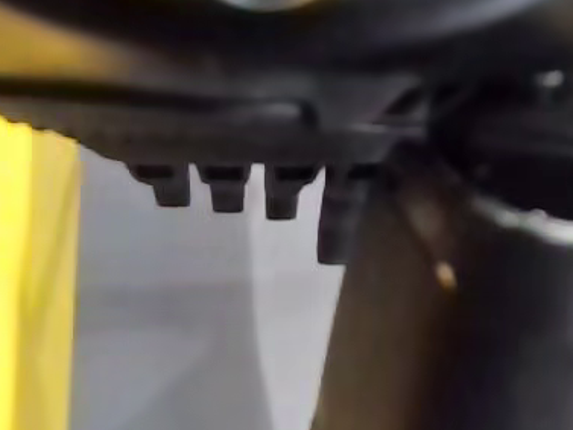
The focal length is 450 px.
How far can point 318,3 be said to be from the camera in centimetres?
4.6

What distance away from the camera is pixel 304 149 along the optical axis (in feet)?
0.21

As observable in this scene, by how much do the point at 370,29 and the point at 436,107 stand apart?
1.3 centimetres

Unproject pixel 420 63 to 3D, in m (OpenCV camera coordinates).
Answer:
(0.014, -0.015, 0.050)

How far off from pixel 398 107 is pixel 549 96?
0.051 feet

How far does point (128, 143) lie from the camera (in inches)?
2.55

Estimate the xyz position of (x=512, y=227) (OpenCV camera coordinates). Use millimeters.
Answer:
(21, 1, 44)

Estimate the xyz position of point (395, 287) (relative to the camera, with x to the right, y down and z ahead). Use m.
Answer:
(0.013, 0.009, 0.055)

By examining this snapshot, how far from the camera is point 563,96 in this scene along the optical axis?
0.175ft

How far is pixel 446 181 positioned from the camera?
0.05m

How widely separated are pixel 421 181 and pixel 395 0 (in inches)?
0.74

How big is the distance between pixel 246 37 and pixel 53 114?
0.03 metres

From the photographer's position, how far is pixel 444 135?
0.06 metres

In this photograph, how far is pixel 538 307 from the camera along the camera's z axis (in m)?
0.04

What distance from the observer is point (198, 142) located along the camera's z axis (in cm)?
6.3

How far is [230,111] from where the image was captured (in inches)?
2.12

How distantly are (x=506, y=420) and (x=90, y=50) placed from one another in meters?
0.06

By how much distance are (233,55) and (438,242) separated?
29 mm
